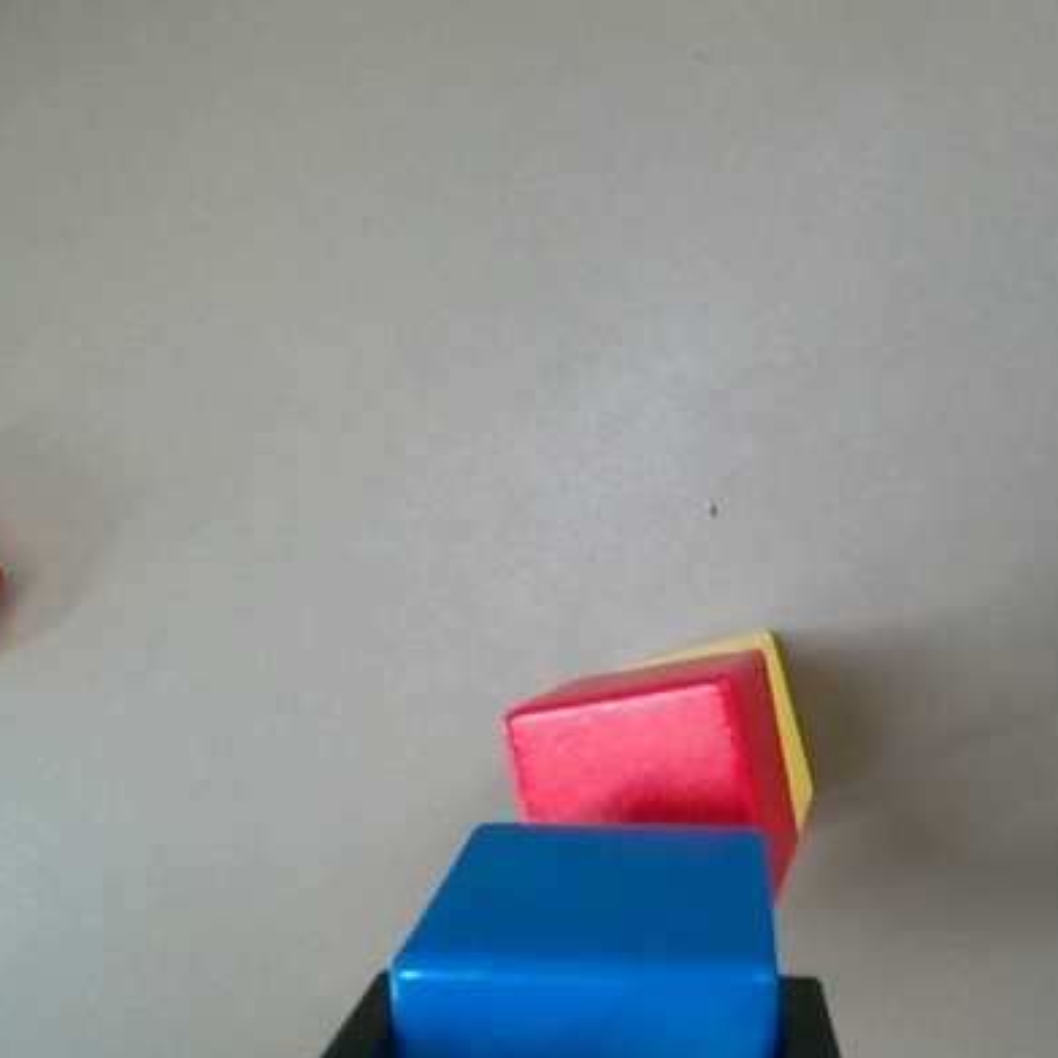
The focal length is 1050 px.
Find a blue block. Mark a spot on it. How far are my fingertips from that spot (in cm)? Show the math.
Where the fingertips would meet: pixel (603, 1034), depth ~ 16.4 cm
Blue block: pixel (585, 986), depth ~ 13.4 cm
Ahead = object depth - fingertip depth = 13.4 - 16.4 = -3.0 cm
Right of the fingertips ~ 0.0 cm
Down from the fingertips ~ -1.7 cm
Total distance = sqrt(ahead**2 + right**2 + down**2) = sqrt((-3.0)**2 + 0.0**2 + (-1.7)**2) = 3.4 cm
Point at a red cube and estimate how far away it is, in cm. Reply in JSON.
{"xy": [669, 742], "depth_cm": 19.4}
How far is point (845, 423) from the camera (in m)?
0.289
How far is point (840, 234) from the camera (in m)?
0.284
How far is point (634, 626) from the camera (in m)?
0.308
